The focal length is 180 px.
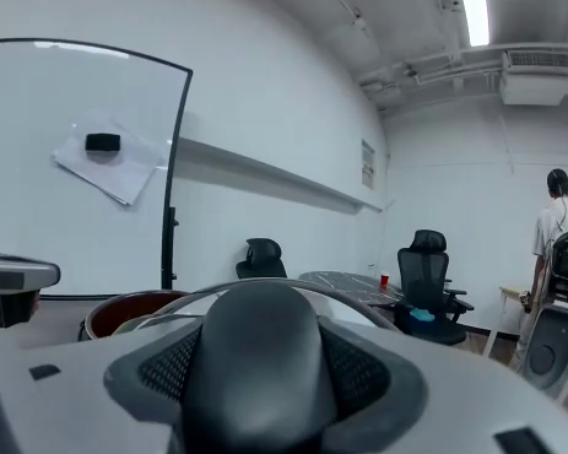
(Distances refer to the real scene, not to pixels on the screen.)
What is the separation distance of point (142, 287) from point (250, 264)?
0.572 metres

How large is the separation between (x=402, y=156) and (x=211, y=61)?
2.681m

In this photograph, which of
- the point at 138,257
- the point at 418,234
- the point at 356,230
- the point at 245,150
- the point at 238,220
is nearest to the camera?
the point at 138,257

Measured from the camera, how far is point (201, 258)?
97.0cm

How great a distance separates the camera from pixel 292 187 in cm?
143.0

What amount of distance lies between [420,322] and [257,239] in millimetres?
1445

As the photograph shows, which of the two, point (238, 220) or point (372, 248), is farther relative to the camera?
point (372, 248)

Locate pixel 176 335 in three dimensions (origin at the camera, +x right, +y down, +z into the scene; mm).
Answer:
(-44, 45, 63)

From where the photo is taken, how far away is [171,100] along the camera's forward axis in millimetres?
531

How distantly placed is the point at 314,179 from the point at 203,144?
0.855 metres

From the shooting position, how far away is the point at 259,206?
1.224 meters

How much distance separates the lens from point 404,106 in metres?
2.273

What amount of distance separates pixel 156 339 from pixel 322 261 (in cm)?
178.5

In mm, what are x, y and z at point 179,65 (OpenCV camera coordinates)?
(-393, -644, 527)

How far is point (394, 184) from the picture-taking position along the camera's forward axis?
2.496 metres

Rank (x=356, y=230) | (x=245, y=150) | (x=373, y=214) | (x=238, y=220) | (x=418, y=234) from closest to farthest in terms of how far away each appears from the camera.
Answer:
(x=245, y=150)
(x=238, y=220)
(x=418, y=234)
(x=356, y=230)
(x=373, y=214)

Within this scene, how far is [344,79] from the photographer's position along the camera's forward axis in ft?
5.671

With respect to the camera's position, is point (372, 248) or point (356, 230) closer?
point (356, 230)

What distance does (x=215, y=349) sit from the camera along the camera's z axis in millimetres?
71

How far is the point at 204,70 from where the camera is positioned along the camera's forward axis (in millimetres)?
731

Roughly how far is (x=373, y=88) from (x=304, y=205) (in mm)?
1992

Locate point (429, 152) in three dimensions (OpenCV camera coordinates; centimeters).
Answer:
(201.9, -100.9, 214.2)
